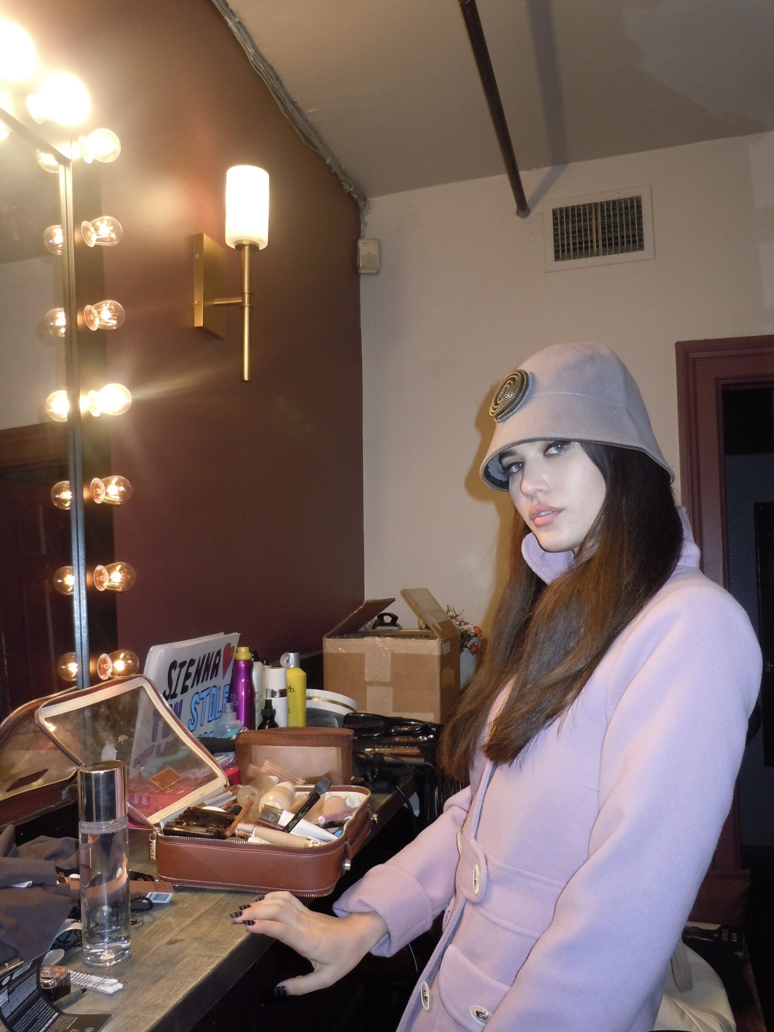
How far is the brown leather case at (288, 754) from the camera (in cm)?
146.3
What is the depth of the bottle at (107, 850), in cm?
87.2
